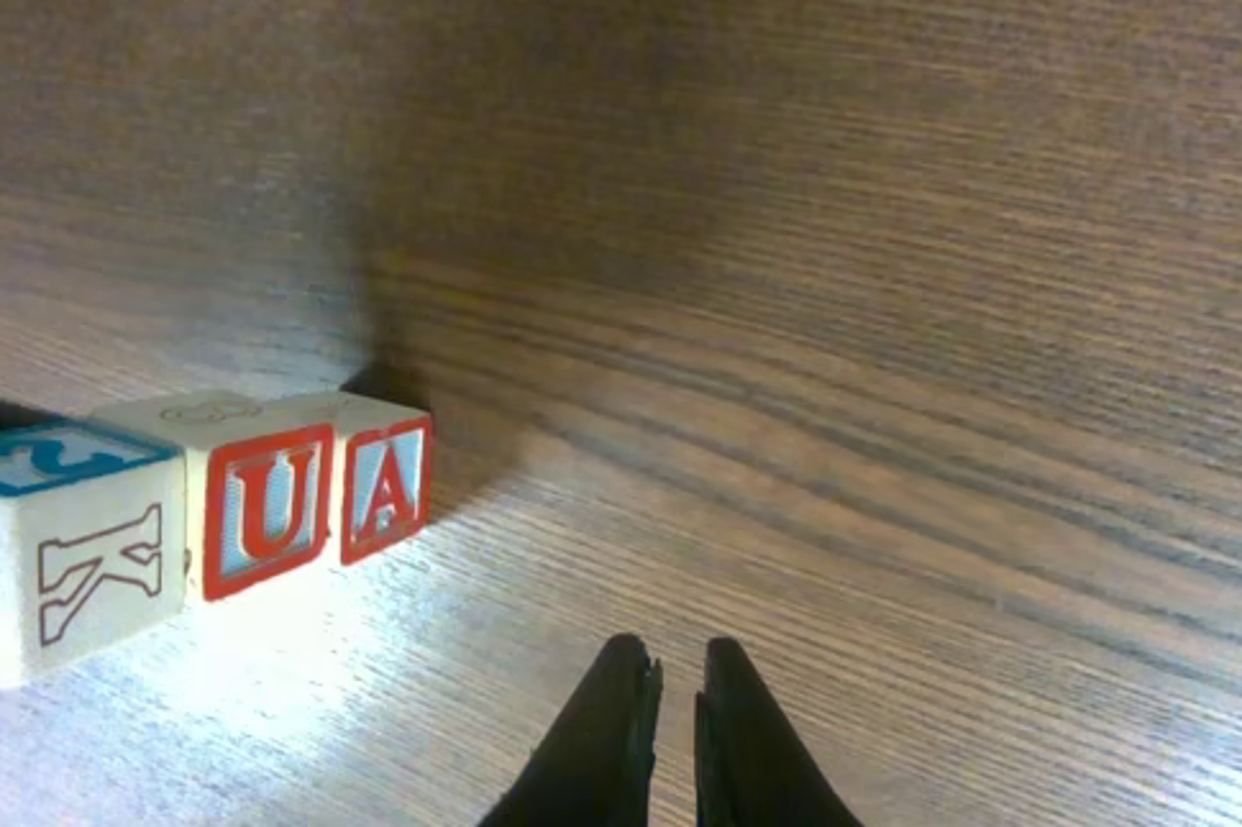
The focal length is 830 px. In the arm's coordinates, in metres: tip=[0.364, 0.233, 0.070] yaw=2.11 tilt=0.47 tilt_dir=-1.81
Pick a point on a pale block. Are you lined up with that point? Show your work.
Pale block: at (37, 513)
Going straight down, the gripper lands at: (803, 509)
Offset right in the image ≈ -0.094 m
Offset up in the image ≈ 0.012 m
Image right, in the arm's axes = (cos(yaw), sin(yaw)) = (cos(2.11), sin(2.11)) = (-0.513, 0.858)
Image up, in the arm's axes = (-sin(yaw), cos(yaw)) = (-0.858, -0.513)
Move = offset right * image right + offset up * image up = -0.094 * (-0.513, 0.858) + 0.012 * (-0.858, -0.513) = (0.038, -0.087) m
New position = tip + move = (0.364, 0.233) + (0.038, -0.087) = (0.402, 0.146) m
Length of the move = sqrt(0.038^2 + (-0.087)^2) = 0.095 m
Lined up (within 0.02 m)? 0.095 >= 0.02, so no
